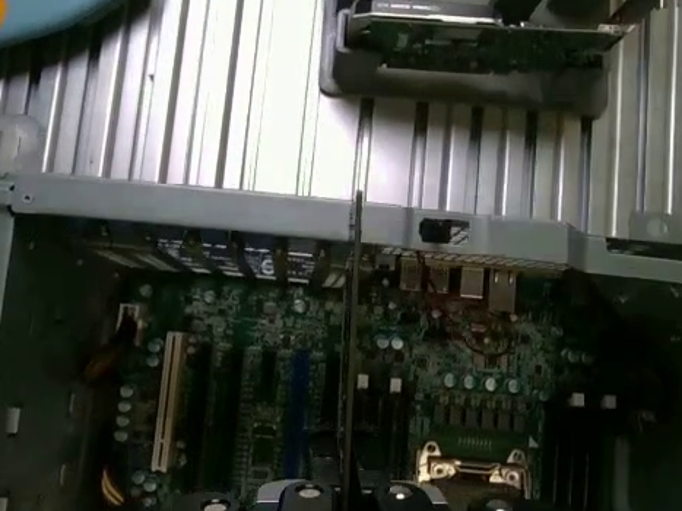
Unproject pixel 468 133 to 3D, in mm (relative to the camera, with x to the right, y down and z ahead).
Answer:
(90, -86, 422)

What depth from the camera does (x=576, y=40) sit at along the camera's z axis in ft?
1.171

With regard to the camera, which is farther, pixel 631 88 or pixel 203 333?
pixel 631 88

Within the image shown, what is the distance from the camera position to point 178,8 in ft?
1.359

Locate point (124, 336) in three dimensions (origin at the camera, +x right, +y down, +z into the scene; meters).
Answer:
(-0.118, 0.044, 0.303)

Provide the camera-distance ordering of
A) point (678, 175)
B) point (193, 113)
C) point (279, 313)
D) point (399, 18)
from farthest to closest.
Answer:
point (678, 175)
point (193, 113)
point (279, 313)
point (399, 18)

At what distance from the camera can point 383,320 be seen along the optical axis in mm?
377

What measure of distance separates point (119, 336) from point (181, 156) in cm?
14.8

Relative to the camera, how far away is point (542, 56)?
1.242 feet

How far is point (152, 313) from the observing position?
1.192 ft

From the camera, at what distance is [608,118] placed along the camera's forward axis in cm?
43.3

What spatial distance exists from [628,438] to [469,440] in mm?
99

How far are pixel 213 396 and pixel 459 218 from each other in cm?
20.4

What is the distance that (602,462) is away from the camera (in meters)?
0.375

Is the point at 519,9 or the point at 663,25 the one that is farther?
the point at 663,25

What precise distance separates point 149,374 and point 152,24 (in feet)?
0.817

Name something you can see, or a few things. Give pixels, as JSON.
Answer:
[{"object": "ram", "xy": [354, 351]}]

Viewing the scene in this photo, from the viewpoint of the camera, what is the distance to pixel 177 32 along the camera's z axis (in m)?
0.411
